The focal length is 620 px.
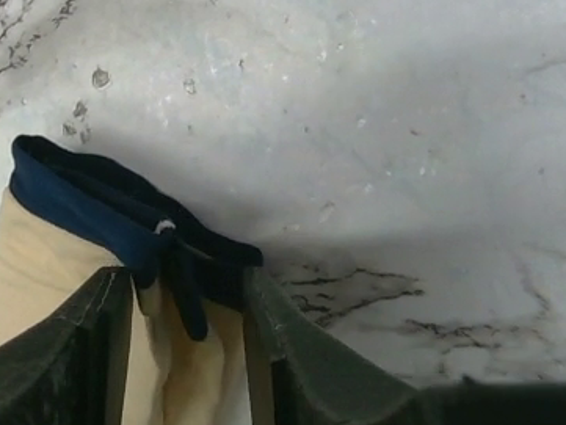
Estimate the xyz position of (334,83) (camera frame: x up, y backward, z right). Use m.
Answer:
(0.030, -0.147, 0.012)

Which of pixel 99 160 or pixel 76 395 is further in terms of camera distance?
pixel 99 160

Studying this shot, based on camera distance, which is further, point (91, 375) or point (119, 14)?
point (119, 14)

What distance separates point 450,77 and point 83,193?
0.093 meters

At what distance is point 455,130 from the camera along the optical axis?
0.140m

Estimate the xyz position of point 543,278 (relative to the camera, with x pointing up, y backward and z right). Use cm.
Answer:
(-1.4, -14.1, 5.6)

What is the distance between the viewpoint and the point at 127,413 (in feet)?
0.520

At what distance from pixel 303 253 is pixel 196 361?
0.042 m

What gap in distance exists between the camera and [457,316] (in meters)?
0.149

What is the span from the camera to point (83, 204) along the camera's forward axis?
0.152 meters

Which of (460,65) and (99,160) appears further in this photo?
(99,160)

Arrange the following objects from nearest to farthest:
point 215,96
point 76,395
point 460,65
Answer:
point 76,395, point 460,65, point 215,96

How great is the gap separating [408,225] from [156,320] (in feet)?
0.218

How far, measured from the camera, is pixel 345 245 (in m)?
0.155

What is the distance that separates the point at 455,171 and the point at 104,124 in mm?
95

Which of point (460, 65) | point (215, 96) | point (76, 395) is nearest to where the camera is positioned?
point (76, 395)

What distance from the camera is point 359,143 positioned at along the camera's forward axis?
0.485ft

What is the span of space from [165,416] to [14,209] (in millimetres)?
72

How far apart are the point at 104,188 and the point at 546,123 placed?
0.107 metres

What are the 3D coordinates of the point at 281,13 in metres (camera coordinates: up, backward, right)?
(0.048, -0.147, -0.001)

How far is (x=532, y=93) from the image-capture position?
5.26 inches

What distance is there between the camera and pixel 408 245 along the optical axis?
149 millimetres

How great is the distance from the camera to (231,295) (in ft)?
0.534
